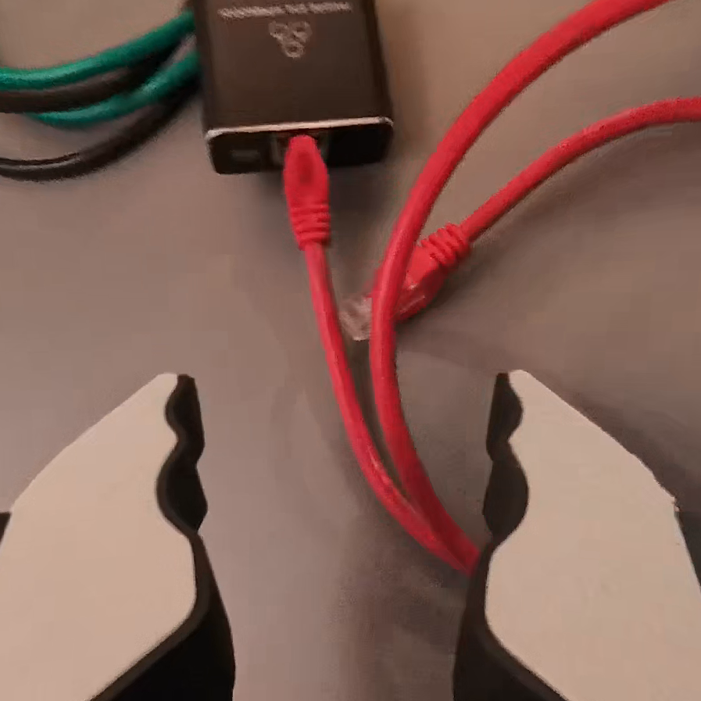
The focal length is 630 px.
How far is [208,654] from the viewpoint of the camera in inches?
2.82

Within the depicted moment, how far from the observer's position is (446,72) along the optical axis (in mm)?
208

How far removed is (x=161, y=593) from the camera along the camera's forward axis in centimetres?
7.3

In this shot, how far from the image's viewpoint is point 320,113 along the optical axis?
0.18m

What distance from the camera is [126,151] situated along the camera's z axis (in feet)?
0.74

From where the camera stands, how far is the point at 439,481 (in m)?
0.17

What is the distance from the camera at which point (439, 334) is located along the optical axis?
18.2cm

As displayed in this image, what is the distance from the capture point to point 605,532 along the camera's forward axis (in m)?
0.08

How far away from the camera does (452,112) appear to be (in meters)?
0.20
